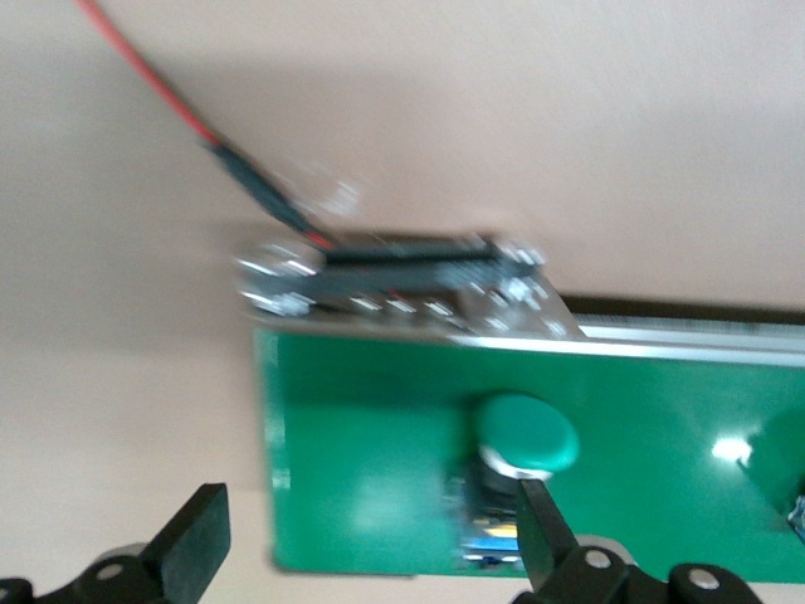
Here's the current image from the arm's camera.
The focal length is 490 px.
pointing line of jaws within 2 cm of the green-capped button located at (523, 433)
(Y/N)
N.

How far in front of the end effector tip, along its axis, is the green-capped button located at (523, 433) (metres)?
~0.035 m.

